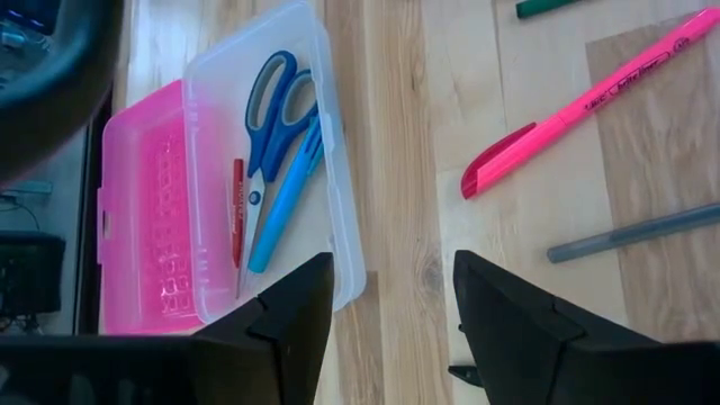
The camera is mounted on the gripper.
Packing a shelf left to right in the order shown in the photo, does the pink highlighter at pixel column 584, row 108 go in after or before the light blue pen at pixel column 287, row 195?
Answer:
after
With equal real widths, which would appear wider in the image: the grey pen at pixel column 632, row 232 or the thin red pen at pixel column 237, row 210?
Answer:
the grey pen
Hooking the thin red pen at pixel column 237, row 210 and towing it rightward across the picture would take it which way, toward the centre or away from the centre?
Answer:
toward the centre
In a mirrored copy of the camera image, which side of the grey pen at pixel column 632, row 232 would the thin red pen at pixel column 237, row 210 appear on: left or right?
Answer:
right
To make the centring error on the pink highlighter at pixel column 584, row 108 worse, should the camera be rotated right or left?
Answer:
left
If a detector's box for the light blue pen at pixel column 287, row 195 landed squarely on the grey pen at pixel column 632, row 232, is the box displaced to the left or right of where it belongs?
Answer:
right
